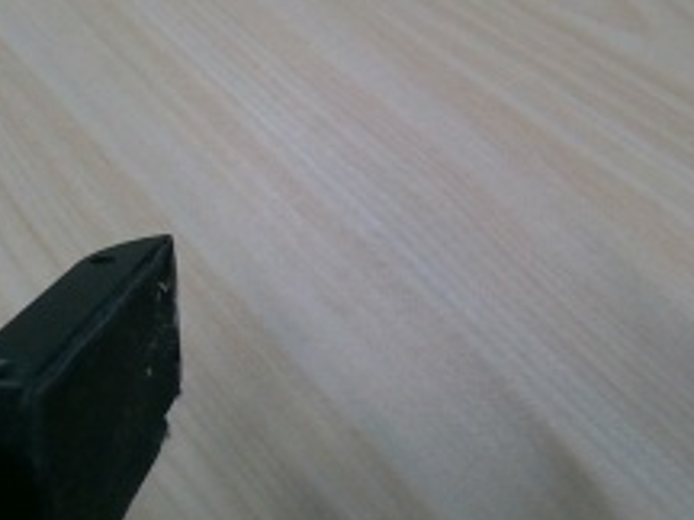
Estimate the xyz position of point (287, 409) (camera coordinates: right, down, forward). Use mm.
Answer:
(-11, 27, 129)

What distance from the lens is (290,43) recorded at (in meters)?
0.177

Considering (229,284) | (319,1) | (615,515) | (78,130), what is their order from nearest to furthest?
(615,515) → (229,284) → (78,130) → (319,1)

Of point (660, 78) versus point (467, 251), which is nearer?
point (467, 251)

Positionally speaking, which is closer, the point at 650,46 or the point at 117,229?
the point at 117,229

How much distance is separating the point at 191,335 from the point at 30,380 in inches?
2.95

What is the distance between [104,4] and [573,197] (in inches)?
5.13

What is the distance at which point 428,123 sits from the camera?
0.163m

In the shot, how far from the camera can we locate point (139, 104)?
166mm

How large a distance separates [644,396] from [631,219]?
0.040m

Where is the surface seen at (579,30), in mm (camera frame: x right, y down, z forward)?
(62, -61, 179)

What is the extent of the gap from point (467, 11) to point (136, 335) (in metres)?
0.138

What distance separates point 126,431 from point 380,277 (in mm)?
72

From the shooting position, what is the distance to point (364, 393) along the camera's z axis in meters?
0.131

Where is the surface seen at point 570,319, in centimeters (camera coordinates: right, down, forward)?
(4.4, 1.2, 13.8)

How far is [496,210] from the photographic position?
0.151 meters

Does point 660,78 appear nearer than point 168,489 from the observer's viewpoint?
No

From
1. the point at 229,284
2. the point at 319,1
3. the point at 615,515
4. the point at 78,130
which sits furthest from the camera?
the point at 319,1

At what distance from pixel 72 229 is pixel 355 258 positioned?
2.35 inches

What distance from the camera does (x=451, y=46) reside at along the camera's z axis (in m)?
0.176

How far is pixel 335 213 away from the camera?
0.150 metres

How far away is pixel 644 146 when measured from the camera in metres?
0.159

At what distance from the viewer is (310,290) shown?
0.142m
